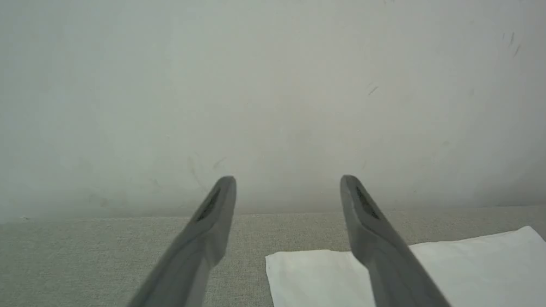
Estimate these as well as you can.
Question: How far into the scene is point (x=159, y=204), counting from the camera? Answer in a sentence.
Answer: I'd estimate 45.6 cm.

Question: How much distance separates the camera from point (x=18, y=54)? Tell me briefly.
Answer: Looks like 28.9 cm.

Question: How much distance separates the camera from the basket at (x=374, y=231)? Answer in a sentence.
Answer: I can't see the basket here.

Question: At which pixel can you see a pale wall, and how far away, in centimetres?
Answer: (x=300, y=65), 29.8 cm

